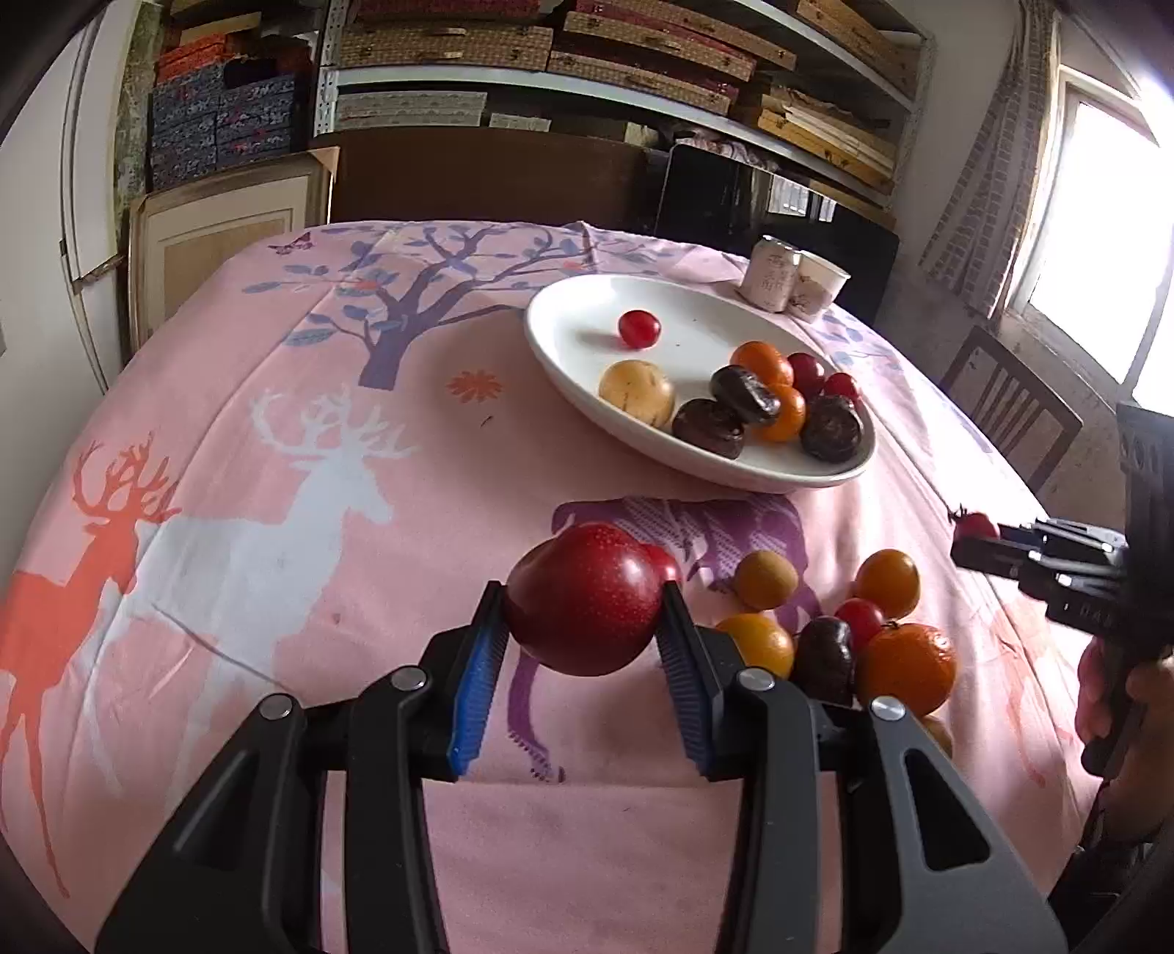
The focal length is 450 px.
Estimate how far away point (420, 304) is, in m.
0.332
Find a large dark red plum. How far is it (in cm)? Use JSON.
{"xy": [583, 598], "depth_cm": 9.6}
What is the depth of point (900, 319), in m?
1.291
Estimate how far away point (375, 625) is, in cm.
14.7
